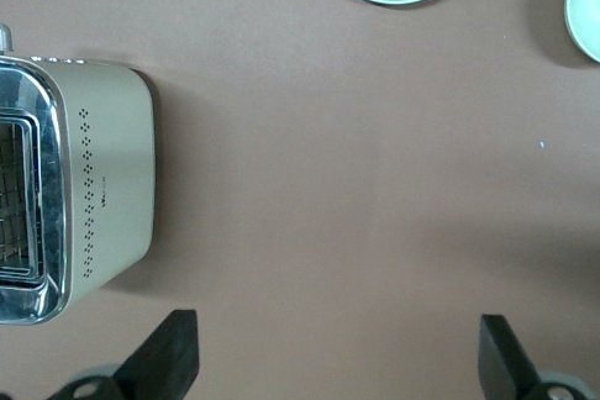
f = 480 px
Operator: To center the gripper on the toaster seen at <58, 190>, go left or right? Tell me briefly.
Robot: Going by the photo, left.
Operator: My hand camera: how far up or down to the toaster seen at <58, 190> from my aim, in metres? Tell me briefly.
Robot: Shift 0.012 m up to line up.
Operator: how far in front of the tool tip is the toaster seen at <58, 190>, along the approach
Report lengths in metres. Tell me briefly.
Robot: That'd be 0.260 m.
